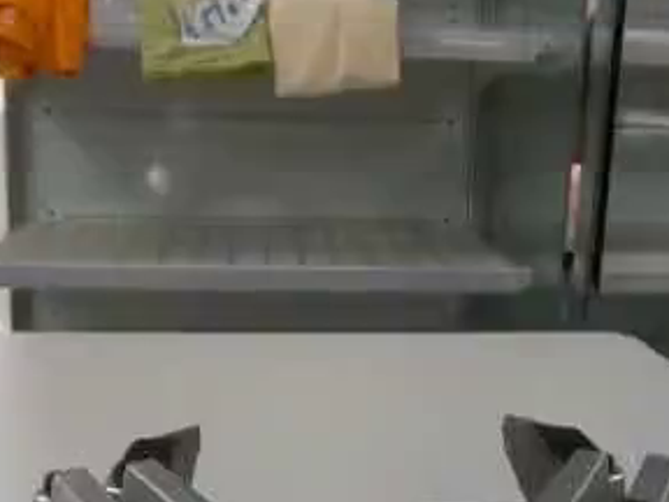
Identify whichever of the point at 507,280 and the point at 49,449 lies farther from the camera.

That would be the point at 507,280.

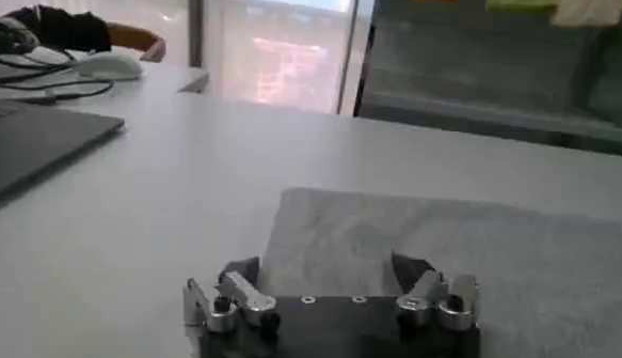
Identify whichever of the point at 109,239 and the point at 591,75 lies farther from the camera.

That would be the point at 591,75.

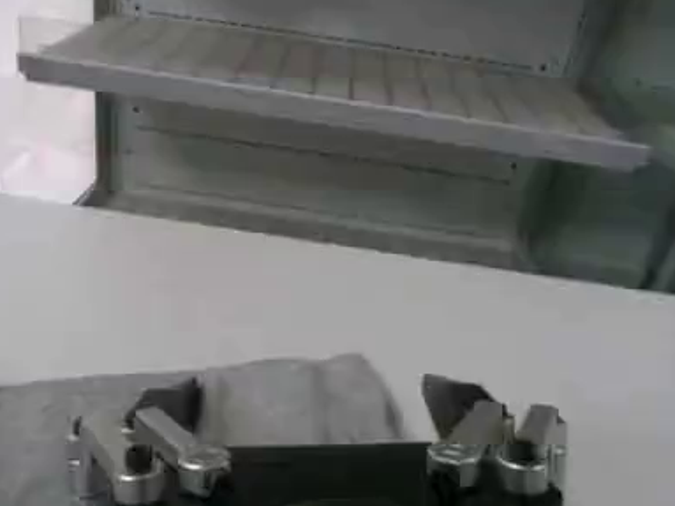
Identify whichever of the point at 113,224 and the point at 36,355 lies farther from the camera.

That would be the point at 113,224.

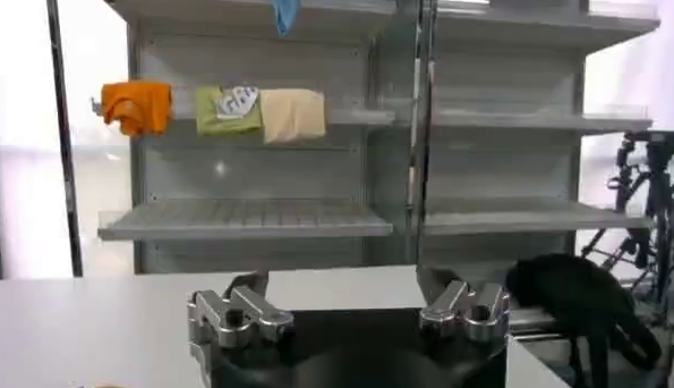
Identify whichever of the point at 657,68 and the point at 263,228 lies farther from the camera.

That would be the point at 657,68.

